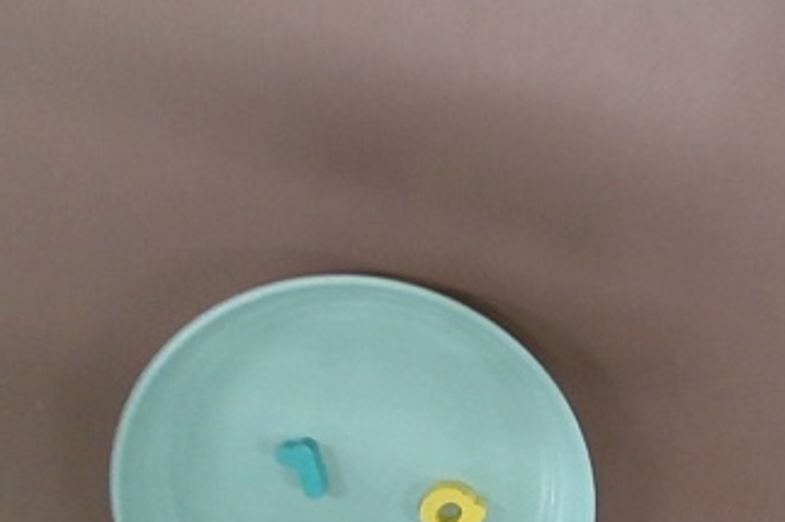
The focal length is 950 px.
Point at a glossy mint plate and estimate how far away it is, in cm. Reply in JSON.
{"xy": [411, 394], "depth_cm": 39.4}
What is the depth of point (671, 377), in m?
0.397
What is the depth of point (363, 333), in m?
0.387
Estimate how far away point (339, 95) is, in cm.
37.1
